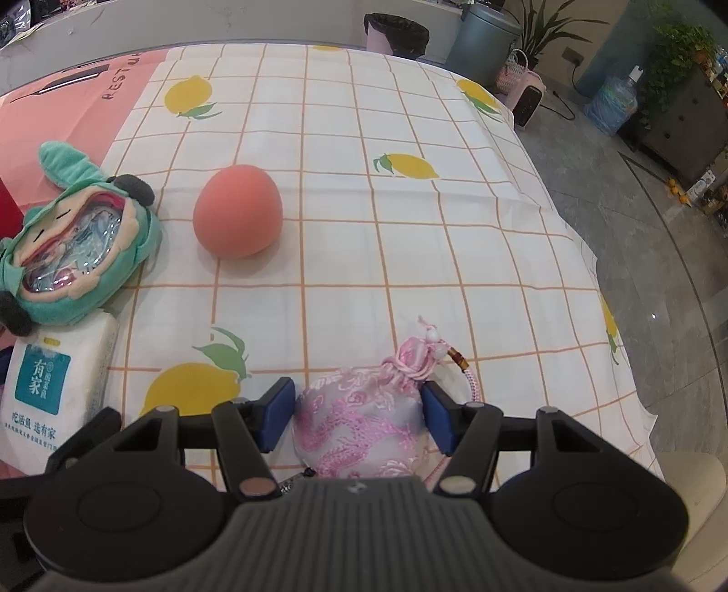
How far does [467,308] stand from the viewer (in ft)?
0.643

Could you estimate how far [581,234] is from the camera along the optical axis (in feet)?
3.004

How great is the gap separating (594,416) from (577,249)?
5.51 inches

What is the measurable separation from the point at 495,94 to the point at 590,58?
1.007 meters

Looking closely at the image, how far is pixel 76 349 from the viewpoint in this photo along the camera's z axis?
4.88 inches

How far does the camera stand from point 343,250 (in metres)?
0.195

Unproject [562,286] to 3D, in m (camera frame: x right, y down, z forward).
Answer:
(0.152, -0.016, 0.223)

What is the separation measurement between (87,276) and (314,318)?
12.1 cm

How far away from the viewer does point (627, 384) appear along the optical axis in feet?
0.709

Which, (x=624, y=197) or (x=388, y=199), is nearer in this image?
(x=388, y=199)

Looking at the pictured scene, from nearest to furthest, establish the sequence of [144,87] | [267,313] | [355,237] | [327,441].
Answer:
[327,441] → [267,313] → [355,237] → [144,87]

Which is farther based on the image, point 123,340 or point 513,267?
point 513,267

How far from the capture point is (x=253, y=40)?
3.410 ft

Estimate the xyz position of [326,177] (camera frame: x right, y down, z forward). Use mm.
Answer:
(-22, -88, 219)

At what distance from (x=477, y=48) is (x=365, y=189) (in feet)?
4.319

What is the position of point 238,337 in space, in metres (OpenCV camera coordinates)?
(-0.060, 0.015, 0.160)

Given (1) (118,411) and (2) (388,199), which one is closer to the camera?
(1) (118,411)

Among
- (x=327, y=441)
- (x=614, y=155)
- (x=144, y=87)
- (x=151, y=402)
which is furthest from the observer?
(x=614, y=155)

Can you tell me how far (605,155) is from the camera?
132.1 cm

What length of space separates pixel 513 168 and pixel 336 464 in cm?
29.3

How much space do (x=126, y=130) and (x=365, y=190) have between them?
0.210 metres

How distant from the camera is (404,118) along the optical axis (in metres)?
0.271

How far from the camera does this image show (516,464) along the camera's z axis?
150mm
